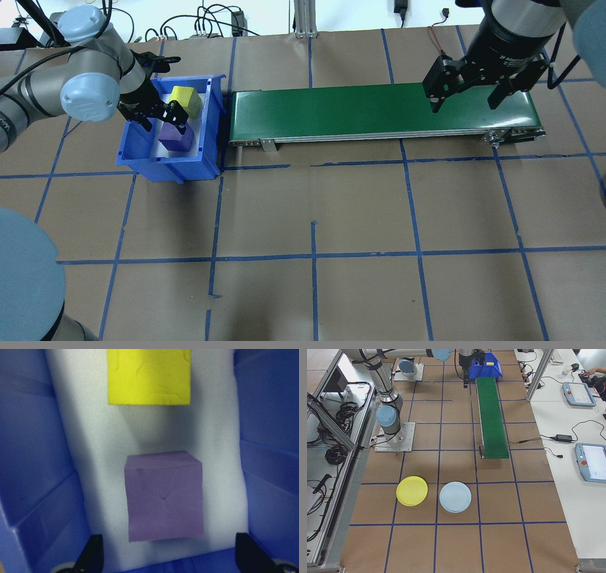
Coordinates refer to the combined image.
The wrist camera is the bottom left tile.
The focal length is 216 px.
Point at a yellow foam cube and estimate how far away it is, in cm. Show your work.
Position in the image: (148, 376)
Edges: (107, 377), (190, 377)
Apparent size = 190 - 107 = 83 px
Actual size ≈ 5.6 cm
Distance = focal length × actual size / apparent size = 216 × 5.6 / 83 = 14.6 cm
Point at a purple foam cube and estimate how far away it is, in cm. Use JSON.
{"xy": [163, 496], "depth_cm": 16.5}
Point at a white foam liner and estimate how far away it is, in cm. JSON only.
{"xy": [75, 419], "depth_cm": 21.3}
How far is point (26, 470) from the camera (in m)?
0.146
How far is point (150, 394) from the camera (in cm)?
15.0
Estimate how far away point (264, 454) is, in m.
0.182
